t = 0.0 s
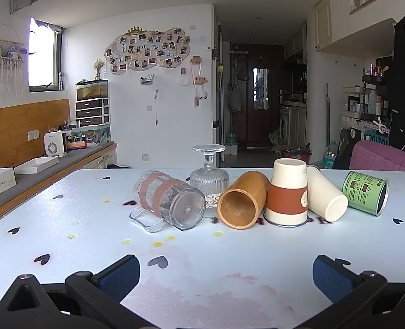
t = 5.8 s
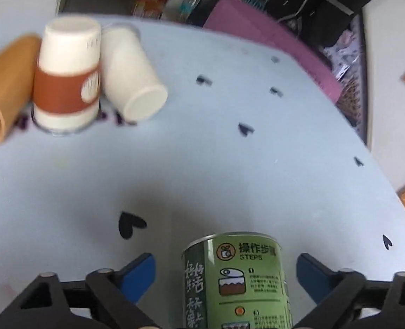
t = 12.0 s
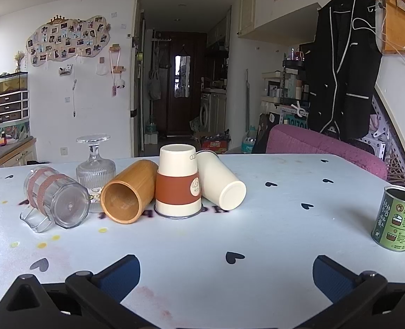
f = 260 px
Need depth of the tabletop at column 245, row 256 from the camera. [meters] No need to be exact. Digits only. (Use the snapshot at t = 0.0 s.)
0.3
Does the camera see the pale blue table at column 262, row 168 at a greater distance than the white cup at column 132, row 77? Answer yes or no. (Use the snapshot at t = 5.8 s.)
Yes.
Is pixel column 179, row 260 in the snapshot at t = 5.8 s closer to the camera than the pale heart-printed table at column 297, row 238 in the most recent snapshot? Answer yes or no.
Yes.
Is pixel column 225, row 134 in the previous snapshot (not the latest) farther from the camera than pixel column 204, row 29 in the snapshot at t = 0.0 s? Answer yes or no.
No.
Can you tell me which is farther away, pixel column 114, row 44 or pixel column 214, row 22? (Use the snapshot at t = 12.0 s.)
pixel column 214, row 22
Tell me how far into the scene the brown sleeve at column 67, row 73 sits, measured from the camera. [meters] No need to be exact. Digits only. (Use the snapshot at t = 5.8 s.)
0.2
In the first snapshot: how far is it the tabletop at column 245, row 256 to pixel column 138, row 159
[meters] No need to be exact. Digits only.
2.6
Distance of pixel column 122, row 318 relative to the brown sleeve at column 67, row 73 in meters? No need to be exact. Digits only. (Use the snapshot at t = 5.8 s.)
0.2
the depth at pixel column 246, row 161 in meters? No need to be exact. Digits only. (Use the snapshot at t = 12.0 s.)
0.7
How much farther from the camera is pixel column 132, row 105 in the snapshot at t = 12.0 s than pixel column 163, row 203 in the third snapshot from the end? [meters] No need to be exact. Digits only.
2.1
